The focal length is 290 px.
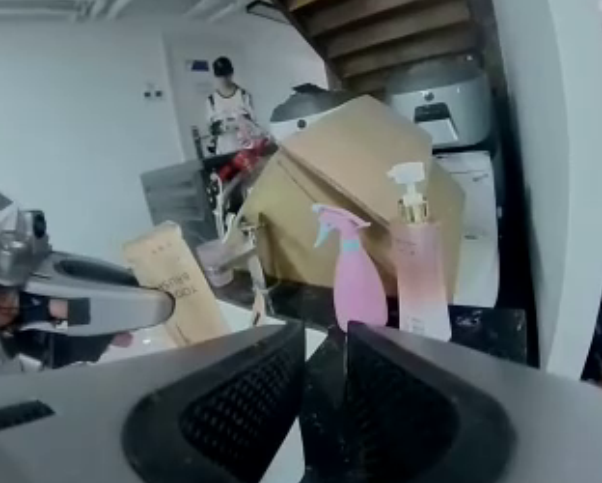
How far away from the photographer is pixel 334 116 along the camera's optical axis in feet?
1.903

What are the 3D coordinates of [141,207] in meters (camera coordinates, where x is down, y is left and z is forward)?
(-0.258, 1.443, 2.494)

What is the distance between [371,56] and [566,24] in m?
2.222

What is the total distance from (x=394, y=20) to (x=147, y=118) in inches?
91.58

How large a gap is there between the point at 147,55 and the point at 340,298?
2926 mm

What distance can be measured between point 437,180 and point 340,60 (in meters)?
2.115

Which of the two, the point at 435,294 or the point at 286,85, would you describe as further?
the point at 286,85

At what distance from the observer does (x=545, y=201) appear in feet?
2.392

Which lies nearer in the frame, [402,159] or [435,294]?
[435,294]

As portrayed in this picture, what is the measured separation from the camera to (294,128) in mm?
1528

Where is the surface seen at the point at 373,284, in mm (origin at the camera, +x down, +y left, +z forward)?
(69, -110, 447)

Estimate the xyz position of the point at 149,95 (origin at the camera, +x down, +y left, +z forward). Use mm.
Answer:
(-1283, 1449, 2341)

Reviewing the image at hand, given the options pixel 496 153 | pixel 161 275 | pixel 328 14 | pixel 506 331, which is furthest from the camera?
pixel 328 14

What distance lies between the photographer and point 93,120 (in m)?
2.034

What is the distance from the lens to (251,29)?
297.8 centimetres

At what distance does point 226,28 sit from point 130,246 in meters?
3.590

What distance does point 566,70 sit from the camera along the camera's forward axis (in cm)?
34.5

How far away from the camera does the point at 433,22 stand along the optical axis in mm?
1596

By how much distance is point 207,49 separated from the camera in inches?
104.27

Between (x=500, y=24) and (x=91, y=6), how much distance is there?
10.306 feet

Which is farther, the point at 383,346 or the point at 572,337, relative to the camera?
the point at 572,337

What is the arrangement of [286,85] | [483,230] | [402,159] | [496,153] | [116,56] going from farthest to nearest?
[286,85] > [116,56] > [496,153] > [483,230] > [402,159]

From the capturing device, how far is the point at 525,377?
64mm
